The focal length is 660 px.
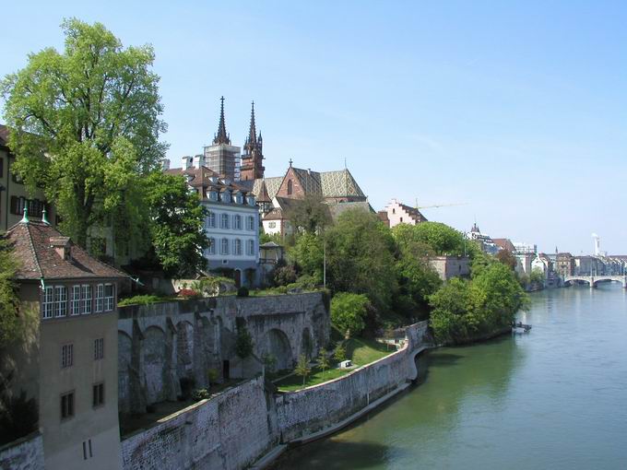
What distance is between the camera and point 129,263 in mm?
36969

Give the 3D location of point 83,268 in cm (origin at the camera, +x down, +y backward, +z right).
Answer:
(99, -1934, -676)

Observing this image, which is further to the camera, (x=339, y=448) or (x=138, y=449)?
(x=339, y=448)

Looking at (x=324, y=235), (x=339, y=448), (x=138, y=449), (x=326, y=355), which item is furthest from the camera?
(x=324, y=235)

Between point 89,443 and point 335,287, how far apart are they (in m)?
35.1

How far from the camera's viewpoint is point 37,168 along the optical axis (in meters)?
27.2

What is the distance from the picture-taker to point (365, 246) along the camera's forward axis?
54.2 m

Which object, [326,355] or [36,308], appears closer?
[36,308]

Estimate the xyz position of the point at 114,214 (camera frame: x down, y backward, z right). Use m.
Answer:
(-0.89, -28.19, -8.50)

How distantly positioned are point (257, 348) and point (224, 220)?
45.3 ft

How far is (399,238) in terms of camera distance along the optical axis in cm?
7738

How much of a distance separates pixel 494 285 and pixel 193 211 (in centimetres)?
4135

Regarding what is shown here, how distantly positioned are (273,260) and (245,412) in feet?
87.0

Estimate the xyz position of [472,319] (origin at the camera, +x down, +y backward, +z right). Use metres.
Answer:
(8.23, -64.25, 15.52)

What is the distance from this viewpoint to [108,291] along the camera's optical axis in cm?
2017

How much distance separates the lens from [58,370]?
1781 centimetres

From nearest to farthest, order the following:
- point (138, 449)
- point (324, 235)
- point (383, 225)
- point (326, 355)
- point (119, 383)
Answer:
point (138, 449) → point (119, 383) → point (326, 355) → point (324, 235) → point (383, 225)

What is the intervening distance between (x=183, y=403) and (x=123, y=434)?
607 centimetres

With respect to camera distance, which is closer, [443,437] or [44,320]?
[44,320]

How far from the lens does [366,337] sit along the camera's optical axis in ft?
166

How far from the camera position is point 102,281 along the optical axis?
64.9 feet

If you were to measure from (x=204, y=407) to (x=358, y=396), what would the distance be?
14.6 meters

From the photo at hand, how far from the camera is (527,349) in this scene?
60562 millimetres
